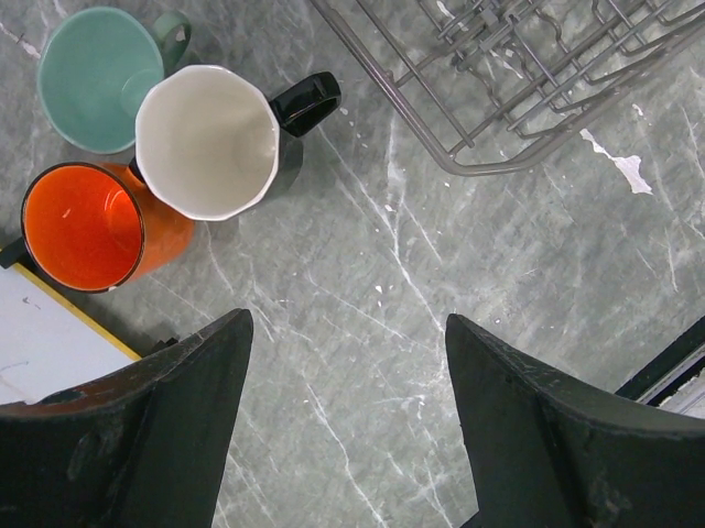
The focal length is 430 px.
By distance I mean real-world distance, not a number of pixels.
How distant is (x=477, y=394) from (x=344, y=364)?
0.268 meters

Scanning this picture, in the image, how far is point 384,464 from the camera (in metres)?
0.399

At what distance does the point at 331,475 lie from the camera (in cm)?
40.8

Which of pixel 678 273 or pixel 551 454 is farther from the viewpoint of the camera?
pixel 678 273

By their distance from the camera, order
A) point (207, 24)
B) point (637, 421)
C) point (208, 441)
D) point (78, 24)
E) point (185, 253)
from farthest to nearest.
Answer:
point (185, 253) → point (207, 24) → point (78, 24) → point (208, 441) → point (637, 421)

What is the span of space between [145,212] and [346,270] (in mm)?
157

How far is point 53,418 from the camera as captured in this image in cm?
6.0

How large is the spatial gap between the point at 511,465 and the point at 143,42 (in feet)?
1.120

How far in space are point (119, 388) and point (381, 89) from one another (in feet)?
0.980

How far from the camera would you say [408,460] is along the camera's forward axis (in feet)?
1.300

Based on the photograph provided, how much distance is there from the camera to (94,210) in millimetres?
337

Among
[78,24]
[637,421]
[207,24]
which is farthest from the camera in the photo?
[207,24]

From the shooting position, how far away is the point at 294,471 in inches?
16.17

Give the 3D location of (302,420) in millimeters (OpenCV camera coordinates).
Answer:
(-45, 142, 397)

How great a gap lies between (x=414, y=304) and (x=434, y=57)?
19.2 centimetres

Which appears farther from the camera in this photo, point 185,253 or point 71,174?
point 185,253

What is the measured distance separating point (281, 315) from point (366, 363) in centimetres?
8.5

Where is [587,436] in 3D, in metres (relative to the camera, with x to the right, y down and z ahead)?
(0.037, 0.026, 0.067)

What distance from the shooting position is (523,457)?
0.091 m

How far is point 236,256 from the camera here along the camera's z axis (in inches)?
14.49

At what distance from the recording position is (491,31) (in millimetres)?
310

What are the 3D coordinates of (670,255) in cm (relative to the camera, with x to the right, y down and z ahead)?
(24.9, -0.9, 33.3)

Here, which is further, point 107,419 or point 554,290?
point 554,290
